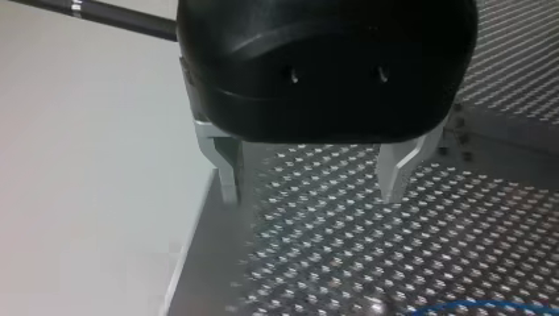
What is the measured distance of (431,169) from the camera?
467mm

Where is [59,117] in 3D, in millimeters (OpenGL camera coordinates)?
(-230, 54, -413)

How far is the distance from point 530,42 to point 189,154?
2.075 ft

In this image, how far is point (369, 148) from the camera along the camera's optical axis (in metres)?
0.47

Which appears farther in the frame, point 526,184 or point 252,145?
point 526,184

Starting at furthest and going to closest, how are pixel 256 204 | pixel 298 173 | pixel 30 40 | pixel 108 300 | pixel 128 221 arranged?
pixel 30 40, pixel 298 173, pixel 256 204, pixel 128 221, pixel 108 300

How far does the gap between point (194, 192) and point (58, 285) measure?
0.14 meters

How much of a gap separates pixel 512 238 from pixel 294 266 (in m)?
0.24

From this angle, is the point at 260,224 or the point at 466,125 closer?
the point at 260,224

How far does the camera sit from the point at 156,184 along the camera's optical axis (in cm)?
39.0

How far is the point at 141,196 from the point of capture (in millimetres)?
377

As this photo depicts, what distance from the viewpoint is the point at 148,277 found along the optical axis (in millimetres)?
327

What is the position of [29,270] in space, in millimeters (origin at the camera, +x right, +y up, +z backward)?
(-199, -79, -315)

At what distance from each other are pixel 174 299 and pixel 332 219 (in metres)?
0.17

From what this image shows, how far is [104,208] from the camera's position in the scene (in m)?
0.36

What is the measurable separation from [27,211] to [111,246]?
0.265ft

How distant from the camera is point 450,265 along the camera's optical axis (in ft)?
1.29

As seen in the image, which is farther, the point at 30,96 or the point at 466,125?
the point at 466,125

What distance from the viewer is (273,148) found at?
1.433ft

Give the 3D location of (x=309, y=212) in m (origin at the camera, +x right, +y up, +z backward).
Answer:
(0.025, -0.042, -0.396)

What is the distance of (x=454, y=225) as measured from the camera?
1.389ft

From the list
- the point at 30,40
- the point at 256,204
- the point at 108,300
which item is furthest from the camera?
the point at 30,40

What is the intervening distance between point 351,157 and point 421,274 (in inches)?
5.71
